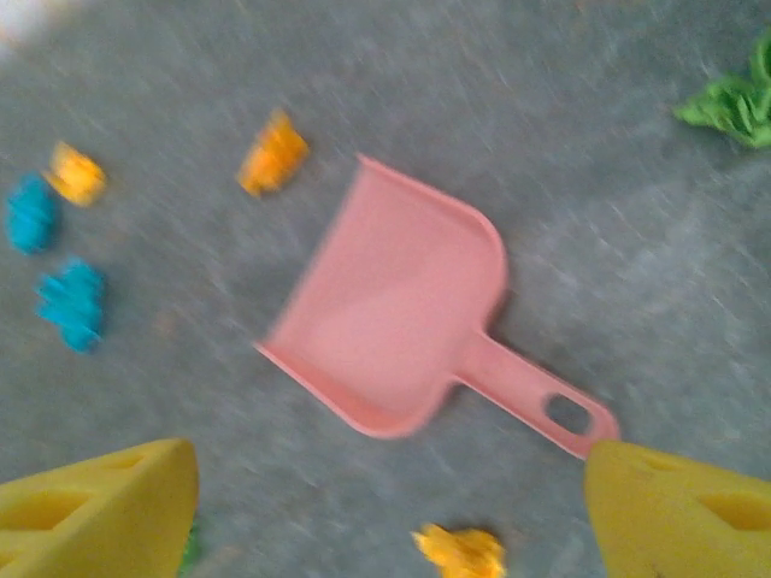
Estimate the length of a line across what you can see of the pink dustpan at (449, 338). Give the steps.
Actual size ≈ 20.3 cm
Opposite edges: (313, 263), (618, 431)
Apparent size = √((618 − 313)² + (431 − 263)²) = 348 px
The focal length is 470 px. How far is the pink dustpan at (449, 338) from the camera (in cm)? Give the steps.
Distance = focal length × actual size ÷ apparent size = 470 × 20.3 ÷ 348 = 27.4 cm
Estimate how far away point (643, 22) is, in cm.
25.9
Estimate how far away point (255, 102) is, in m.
0.355
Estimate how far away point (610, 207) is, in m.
0.253
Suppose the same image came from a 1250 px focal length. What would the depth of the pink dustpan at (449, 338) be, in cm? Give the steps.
Distance = focal length × actual size ÷ apparent size = 1250 × 20.3 ÷ 348 = 72.9 cm
